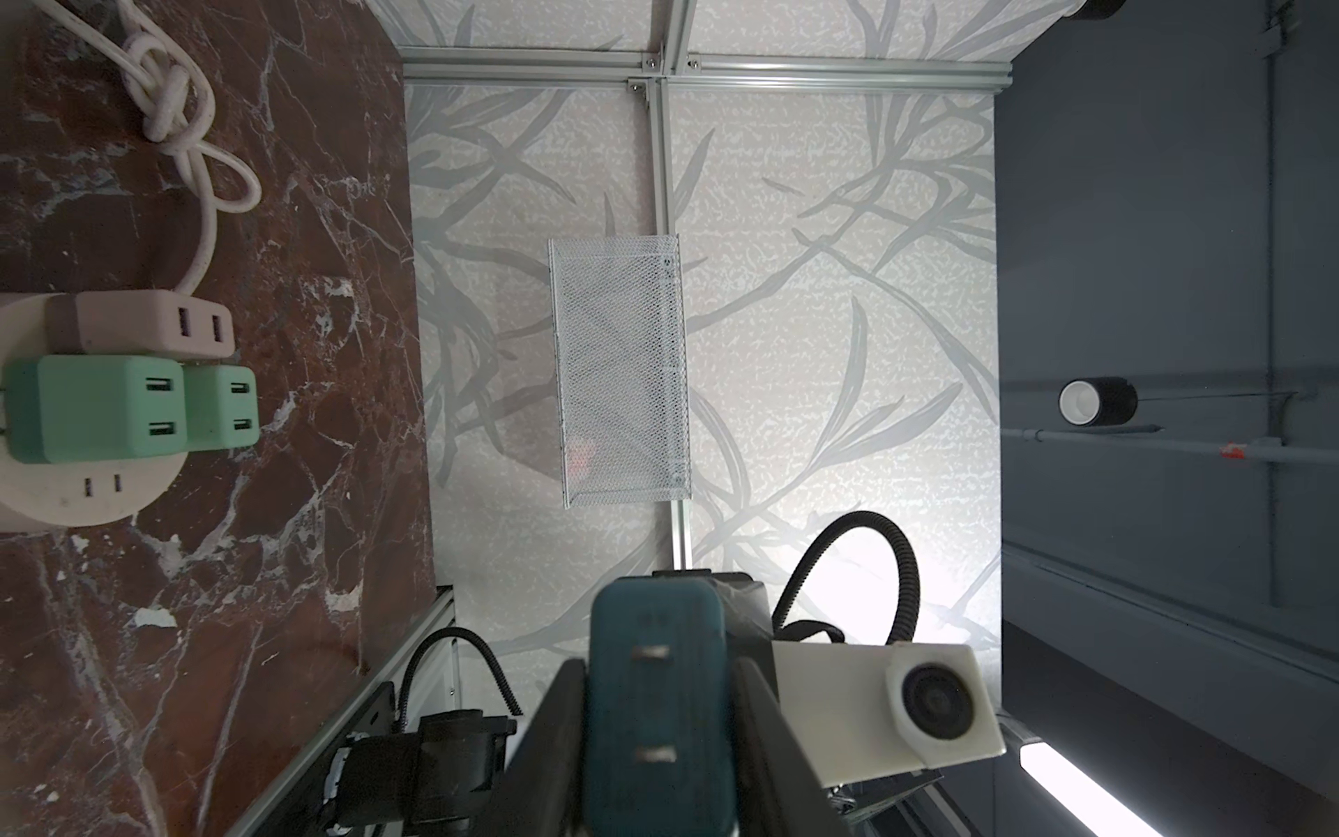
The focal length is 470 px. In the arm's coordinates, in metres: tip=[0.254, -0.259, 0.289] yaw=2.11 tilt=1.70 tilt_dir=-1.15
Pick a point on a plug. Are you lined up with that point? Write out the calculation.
Plug: at (656, 696)
Where the gripper would land, going straight down: left of the image
Error right in the image ~ 0.006 m
Error up in the image ~ -0.009 m
Image right, in the arm's axes = (cos(yaw), sin(yaw)) = (cos(2.11), sin(2.11)) = (-0.513, 0.858)
Image up, in the arm's axes = (-sin(yaw), cos(yaw)) = (-0.858, -0.513)
Move = error right * image right + error up * image up = 0.006 * (-0.513, 0.858) + (-0.009) * (-0.858, -0.513) = (0.005, 0.010) m
Goal = tip + move = (0.254, -0.259) + (0.005, 0.010) = (0.259, -0.249) m
Length of the move = sqrt(0.005**2 + 0.010**2) = 0.011 m
Lined up (within 0.02 m)? 0.011 < 0.02, so yes
